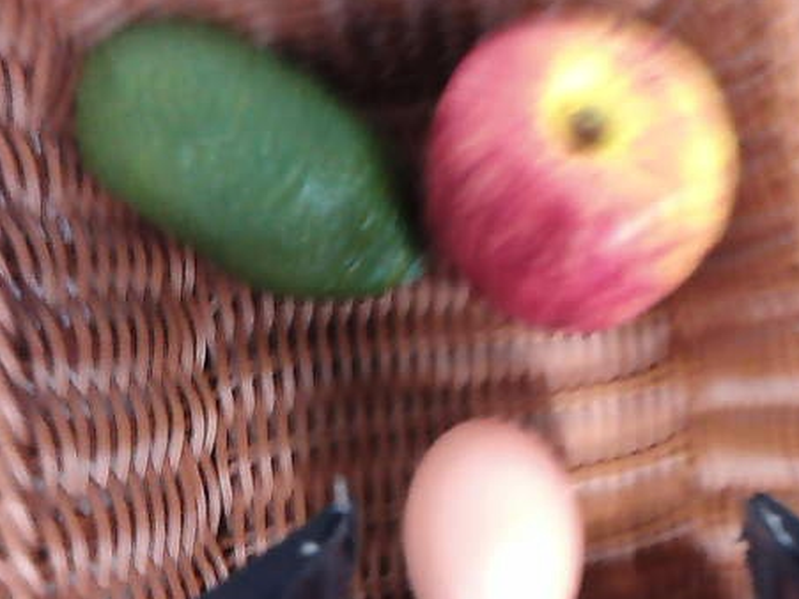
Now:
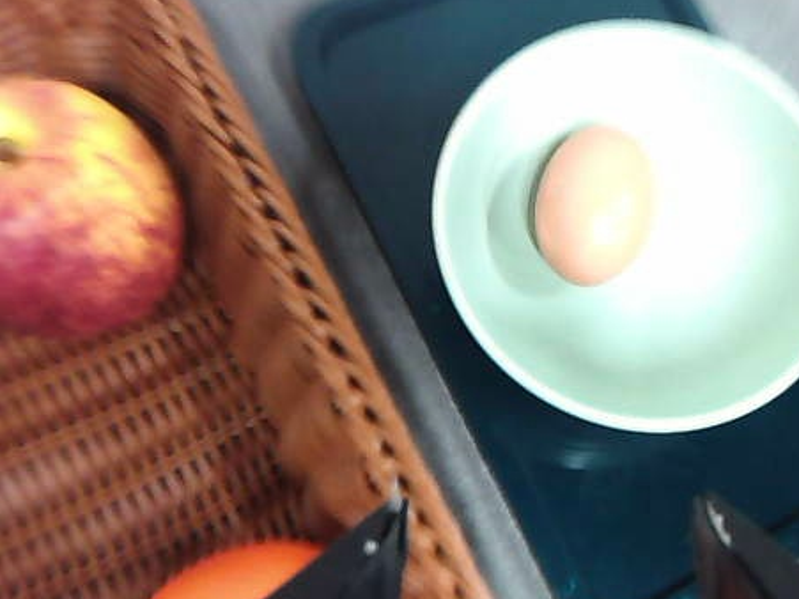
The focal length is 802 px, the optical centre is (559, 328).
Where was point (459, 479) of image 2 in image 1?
out of view
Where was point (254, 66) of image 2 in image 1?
hidden
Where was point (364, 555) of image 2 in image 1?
on the gripper
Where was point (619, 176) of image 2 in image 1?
out of view
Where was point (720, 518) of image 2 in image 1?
on the gripper
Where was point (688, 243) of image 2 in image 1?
out of view
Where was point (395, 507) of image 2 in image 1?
on the gripper
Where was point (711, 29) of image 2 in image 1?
out of view
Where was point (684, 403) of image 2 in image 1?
out of view
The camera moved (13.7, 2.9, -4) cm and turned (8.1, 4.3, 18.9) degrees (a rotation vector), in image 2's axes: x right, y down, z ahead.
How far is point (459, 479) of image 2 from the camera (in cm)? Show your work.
Same point in image 1: out of view, so can't triangulate
Depth by eye ≈ 29.1 cm
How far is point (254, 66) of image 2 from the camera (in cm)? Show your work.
Same point in image 1: hidden, so can't triangulate
Depth by eye ≈ 31.7 cm
